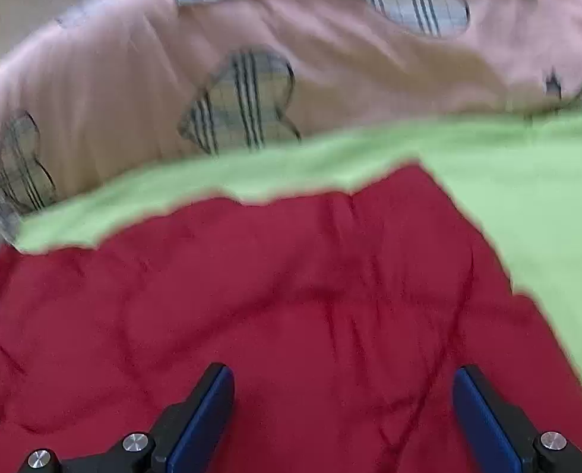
How long would a straight line from point [538, 371] to point [446, 174] be?
[1] 35.1 centimeters
[2] 22.3 centimeters
Answer: [1]
what is distance of point [516, 431] to the camera
[1] 1.0 centimeters
[2] 1.9 centimeters
[3] 6.5 centimeters
[4] 3.5 centimeters
Answer: [3]
Depth to point [538, 371], please.
[1] 9.6 centimeters
[2] 2.6 centimeters
[3] 4.0 centimeters
[4] 6.2 centimeters
Answer: [1]
